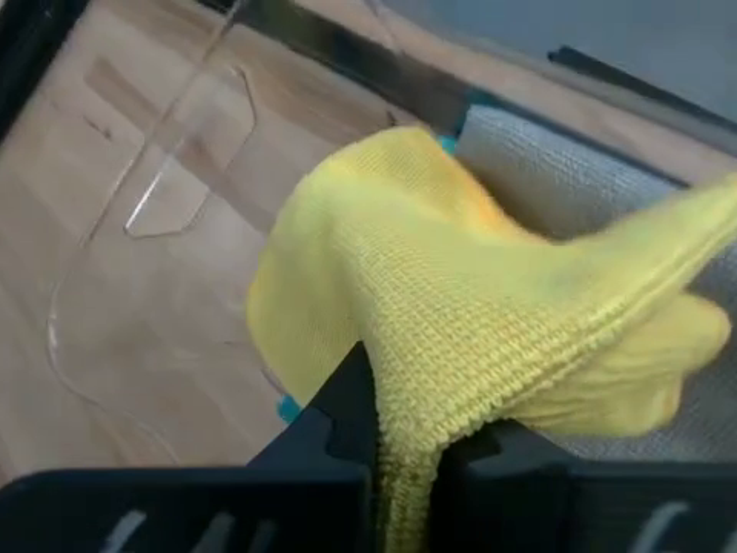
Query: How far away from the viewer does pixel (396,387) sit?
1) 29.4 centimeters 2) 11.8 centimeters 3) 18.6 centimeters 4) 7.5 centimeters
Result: 4
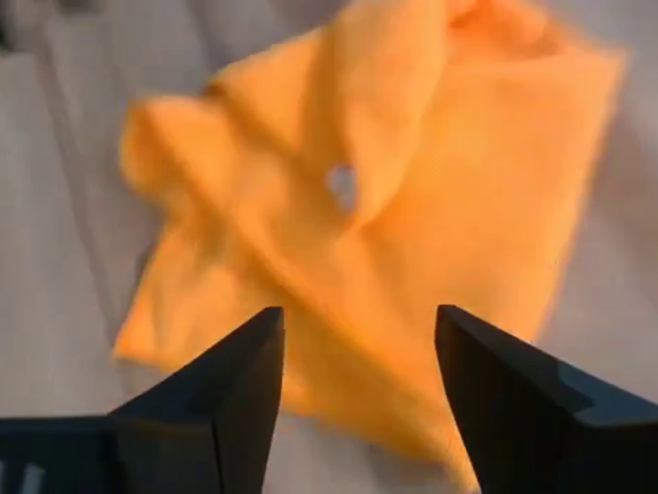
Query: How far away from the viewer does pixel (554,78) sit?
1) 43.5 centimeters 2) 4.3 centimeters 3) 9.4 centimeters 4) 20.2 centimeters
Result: 4
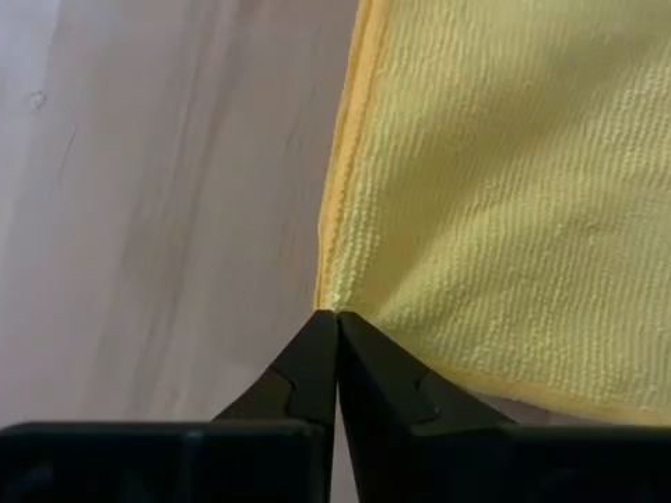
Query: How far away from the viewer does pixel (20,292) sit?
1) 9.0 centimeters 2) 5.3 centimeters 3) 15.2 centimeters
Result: 3
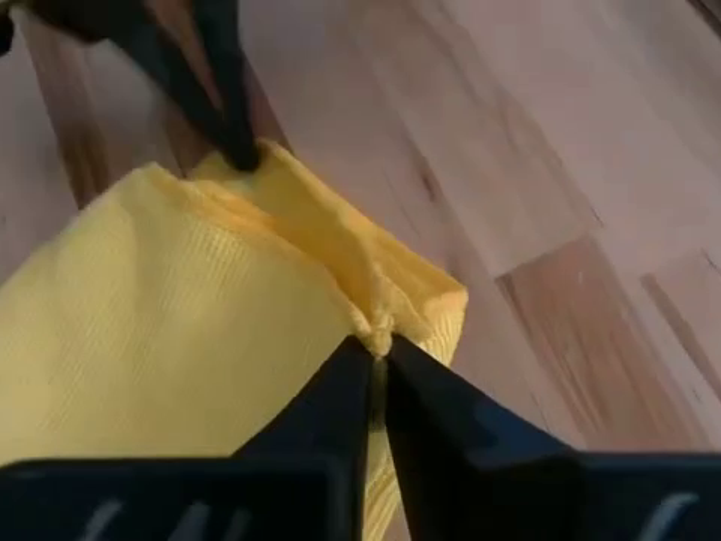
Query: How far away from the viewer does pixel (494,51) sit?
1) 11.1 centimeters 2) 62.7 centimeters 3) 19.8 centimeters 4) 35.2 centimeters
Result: 3
